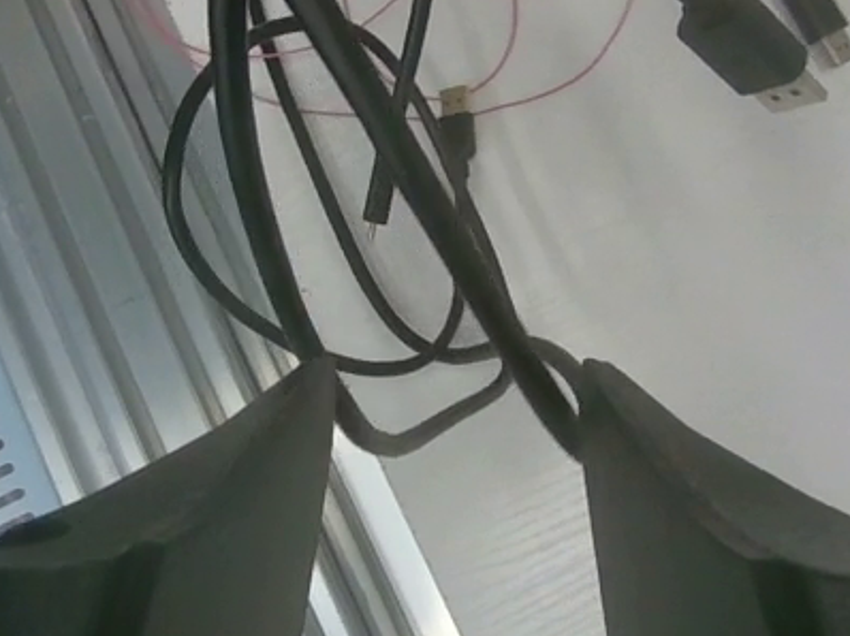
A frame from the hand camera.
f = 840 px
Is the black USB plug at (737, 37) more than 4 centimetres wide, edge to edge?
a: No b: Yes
a

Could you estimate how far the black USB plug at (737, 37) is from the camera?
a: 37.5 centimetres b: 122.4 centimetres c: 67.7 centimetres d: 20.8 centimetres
d

